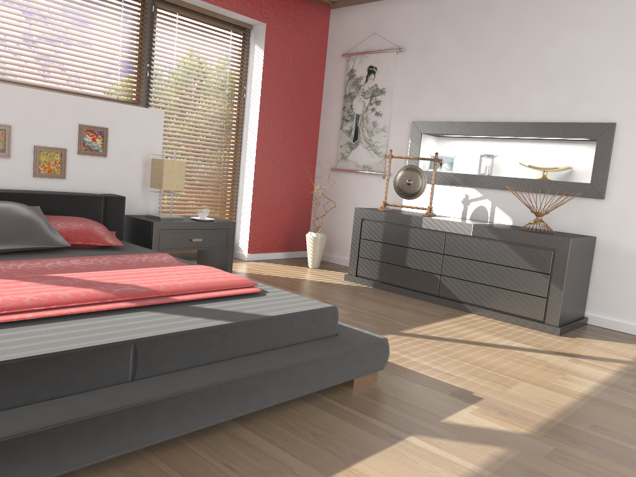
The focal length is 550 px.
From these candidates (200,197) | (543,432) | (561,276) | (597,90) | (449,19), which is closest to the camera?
(543,432)

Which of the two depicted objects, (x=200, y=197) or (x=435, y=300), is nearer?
(x=435, y=300)

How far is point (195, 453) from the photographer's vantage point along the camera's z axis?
1.61m

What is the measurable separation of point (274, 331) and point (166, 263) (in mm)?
923

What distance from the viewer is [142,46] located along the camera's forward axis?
165 inches

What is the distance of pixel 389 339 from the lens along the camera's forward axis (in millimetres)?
2963

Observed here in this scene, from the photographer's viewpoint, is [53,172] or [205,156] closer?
[53,172]

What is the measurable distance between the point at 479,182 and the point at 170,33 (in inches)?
108

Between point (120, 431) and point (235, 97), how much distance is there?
3.96 metres

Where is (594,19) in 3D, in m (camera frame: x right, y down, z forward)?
(1.88, -1.49, 3.75)

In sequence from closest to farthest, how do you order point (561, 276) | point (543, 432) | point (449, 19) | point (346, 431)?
1. point (346, 431)
2. point (543, 432)
3. point (561, 276)
4. point (449, 19)

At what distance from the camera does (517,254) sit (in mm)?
3571

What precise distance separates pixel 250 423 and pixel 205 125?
3.39m

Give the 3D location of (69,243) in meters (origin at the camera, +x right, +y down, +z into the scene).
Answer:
(-1.34, 0.03, 2.98)

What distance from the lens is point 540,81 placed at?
4001 millimetres

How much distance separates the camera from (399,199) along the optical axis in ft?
15.9

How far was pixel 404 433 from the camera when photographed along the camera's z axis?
6.13 feet

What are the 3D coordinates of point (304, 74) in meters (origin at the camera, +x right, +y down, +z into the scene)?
(-0.13, -1.56, 5.22)

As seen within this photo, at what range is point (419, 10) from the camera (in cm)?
468

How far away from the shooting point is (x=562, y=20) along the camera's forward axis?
389cm

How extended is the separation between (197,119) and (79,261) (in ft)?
8.16

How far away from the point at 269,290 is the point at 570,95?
274 cm

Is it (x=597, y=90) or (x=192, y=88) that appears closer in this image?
(x=597, y=90)
